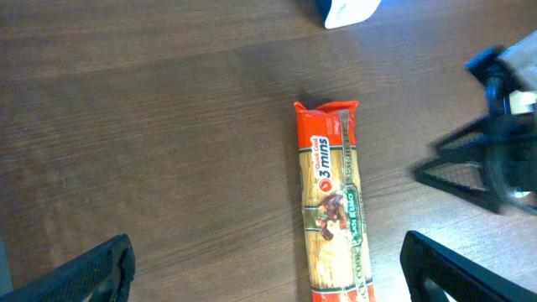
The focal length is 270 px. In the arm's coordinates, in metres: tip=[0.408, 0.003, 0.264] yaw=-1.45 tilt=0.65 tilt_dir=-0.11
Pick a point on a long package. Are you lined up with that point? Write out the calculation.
Long package: at (332, 204)
Going straight down, the gripper lands at: (232, 212)
Error right in the picture ≈ 0.126 m
Error up in the picture ≈ 0.012 m
Picture right, in the arm's axes = (cos(yaw), sin(yaw)) = (cos(-1.45), sin(-1.45)) = (0.121, -0.993)
Picture up, in the arm's axes = (-sin(yaw), cos(yaw)) = (0.993, 0.121)
Move = error right * picture right + error up * picture up = 0.126 * (0.121, -0.993) + 0.012 * (0.993, 0.121) = (0.027, -0.124) m
Target = tip + move = (0.408, 0.003) + (0.027, -0.124) = (0.435, -0.121) m
Length of the move = sqrt(0.027^2 + (-0.124)^2) = 0.127 m
Lined up (within 0.02 m)? 0.127 >= 0.02, so no
